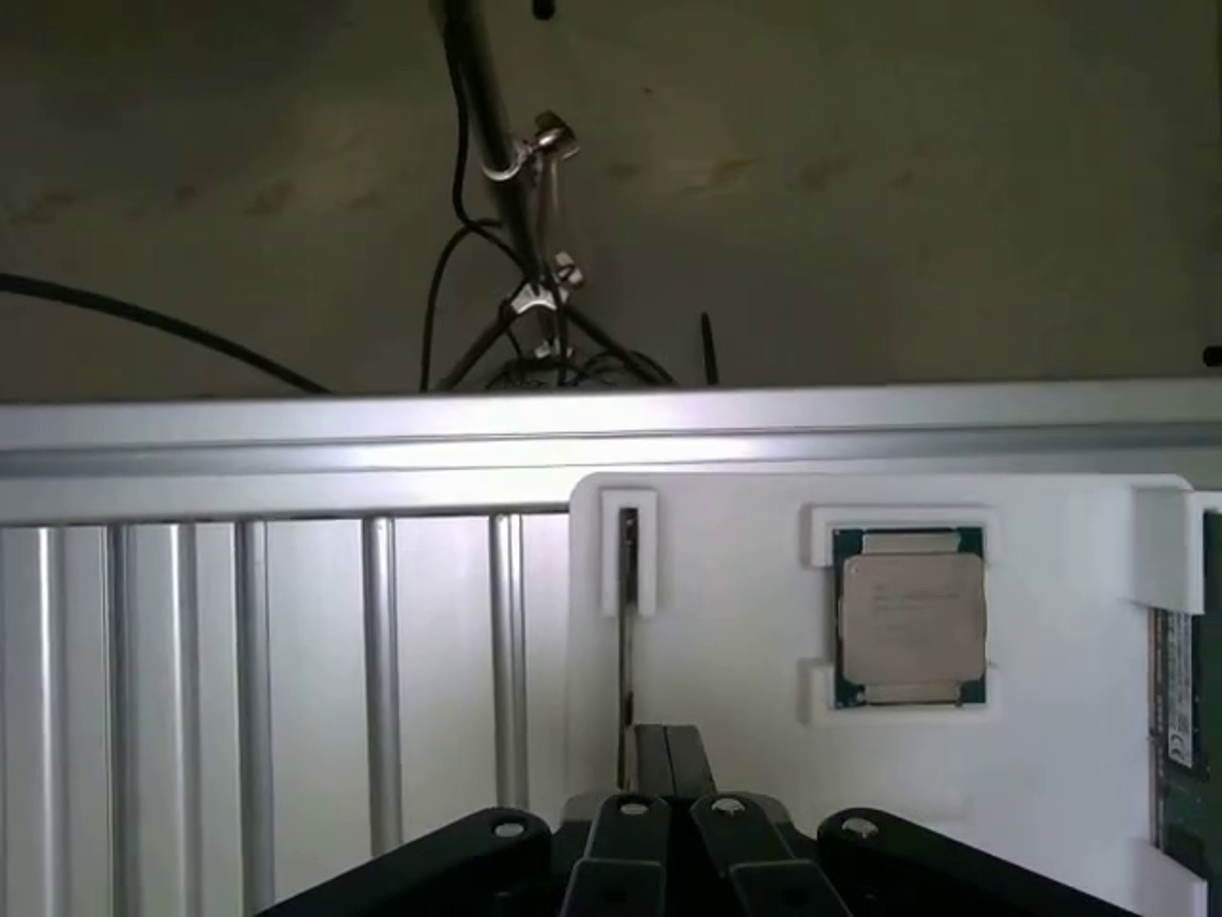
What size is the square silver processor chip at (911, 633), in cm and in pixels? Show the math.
True size ≈ 4.3 cm
Opposite edges: (910, 555), (913, 702)
Size in the image = sqrt((913 - 910)^2 + (702 - 555)^2) = 147 px
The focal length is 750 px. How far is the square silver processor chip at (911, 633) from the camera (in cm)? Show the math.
Distance = focal length * true size / size in the image = 750 * 4.3 / 147 = 21.9 cm
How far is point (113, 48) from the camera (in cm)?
110.1
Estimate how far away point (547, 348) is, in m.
0.940
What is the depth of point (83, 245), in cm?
108.0
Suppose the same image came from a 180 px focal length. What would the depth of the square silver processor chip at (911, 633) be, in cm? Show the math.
Distance = focal length * true size / size in the image = 180 * 4.3 / 147 = 5.3 cm
